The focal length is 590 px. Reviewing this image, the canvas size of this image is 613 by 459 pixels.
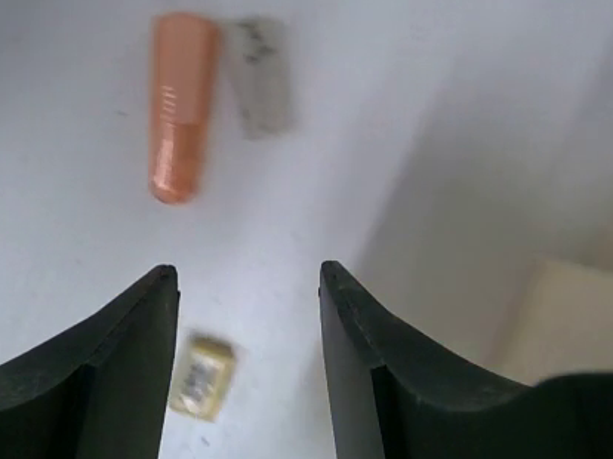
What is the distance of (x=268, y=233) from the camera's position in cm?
28.1

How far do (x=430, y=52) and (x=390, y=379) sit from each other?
23.8 centimetres

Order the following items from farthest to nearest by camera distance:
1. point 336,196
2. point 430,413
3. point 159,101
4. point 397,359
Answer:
point 336,196
point 159,101
point 397,359
point 430,413

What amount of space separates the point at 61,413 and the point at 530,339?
17.6 centimetres

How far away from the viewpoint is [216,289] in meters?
0.28

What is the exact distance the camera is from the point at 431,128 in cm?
29.1

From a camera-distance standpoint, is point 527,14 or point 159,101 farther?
point 527,14

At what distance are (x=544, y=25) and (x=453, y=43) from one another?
4.9 centimetres

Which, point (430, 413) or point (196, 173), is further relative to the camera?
point (196, 173)

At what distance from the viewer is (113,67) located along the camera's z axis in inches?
10.07

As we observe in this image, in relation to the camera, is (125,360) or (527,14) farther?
(527,14)

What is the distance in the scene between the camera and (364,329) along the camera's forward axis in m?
0.10

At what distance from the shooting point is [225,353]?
0.913 feet

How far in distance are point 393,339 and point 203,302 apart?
194mm

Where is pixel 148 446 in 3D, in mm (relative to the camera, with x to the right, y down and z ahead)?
(-32, 44, 120)

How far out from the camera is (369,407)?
0.09 meters

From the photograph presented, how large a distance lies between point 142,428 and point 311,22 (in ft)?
0.69

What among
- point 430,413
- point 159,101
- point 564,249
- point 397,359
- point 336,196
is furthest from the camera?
point 564,249

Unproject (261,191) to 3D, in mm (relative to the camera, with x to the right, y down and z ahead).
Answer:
(-22, -18, 278)

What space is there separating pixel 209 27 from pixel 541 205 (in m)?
0.19

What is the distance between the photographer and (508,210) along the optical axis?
0.31 metres

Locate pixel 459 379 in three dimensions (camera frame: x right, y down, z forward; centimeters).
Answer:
(2.0, 2.0, 7.9)

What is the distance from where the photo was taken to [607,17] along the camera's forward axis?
0.996ft
